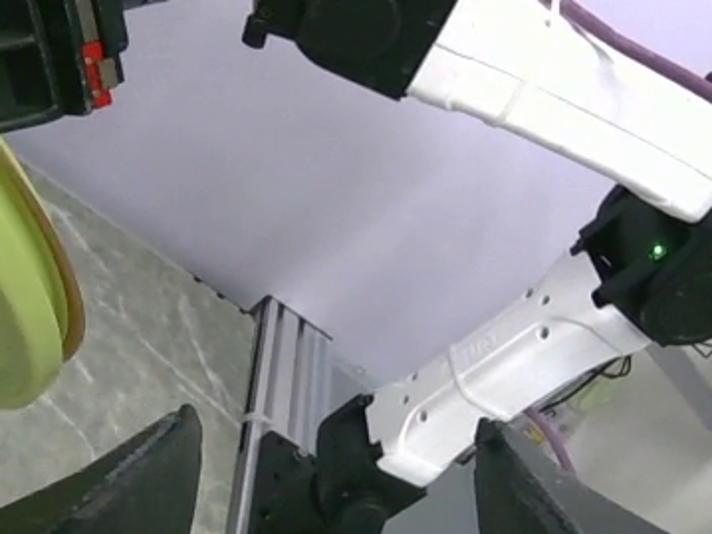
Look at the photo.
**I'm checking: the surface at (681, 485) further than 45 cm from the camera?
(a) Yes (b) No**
a

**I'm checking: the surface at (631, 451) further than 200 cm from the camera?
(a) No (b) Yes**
a

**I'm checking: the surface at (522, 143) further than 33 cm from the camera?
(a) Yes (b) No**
a

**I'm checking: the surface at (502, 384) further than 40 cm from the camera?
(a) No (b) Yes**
b

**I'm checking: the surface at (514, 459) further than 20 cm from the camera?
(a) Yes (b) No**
b

